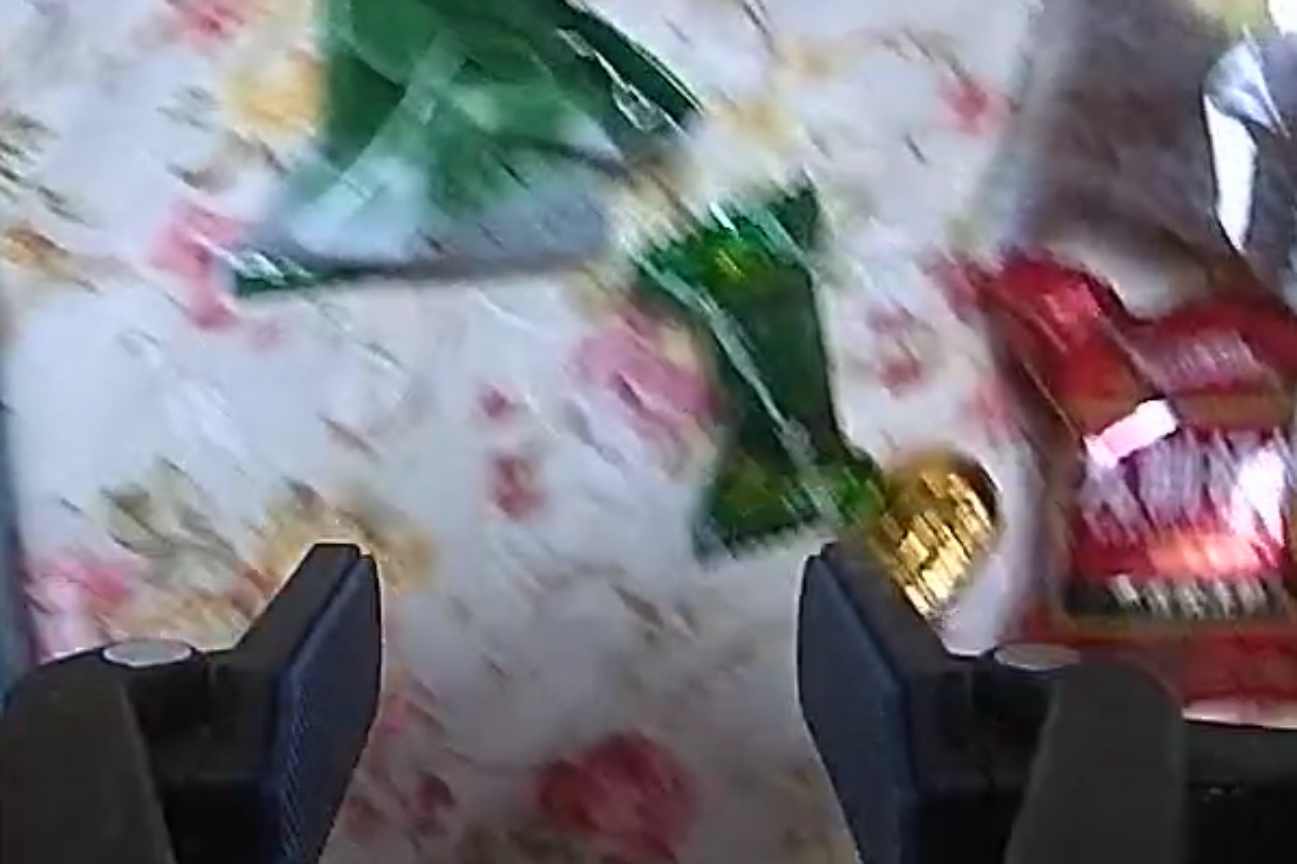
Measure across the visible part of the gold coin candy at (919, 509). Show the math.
Actual size ≈ 2.2 cm
Endpoints: (886, 476), (981, 571)
Apparent size = sqrt((981 - 886)^2 + (571 - 476)^2) = 134 px
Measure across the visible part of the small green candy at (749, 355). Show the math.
Actual size ≈ 5.3 cm
Endpoints: (716, 207), (790, 537)
Apparent size = sqrt((790 - 716)^2 + (537 - 207)^2) = 338 px
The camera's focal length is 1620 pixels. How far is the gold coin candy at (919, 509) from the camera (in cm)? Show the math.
Depth = focal length * actual size / apparent size = 1620 * 2.2 / 134 = 26.6 cm
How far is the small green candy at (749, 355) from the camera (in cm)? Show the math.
Depth = focal length * actual size / apparent size = 1620 * 5.3 / 338 = 25.4 cm
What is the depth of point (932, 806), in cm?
9.6
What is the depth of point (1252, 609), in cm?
22.6
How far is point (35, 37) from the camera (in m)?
0.27
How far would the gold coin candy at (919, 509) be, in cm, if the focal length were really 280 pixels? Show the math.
Depth = focal length * actual size / apparent size = 280 * 2.2 / 134 = 4.6 cm
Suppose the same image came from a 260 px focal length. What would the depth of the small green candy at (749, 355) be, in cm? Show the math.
Depth = focal length * actual size / apparent size = 260 * 5.3 / 338 = 4.1 cm
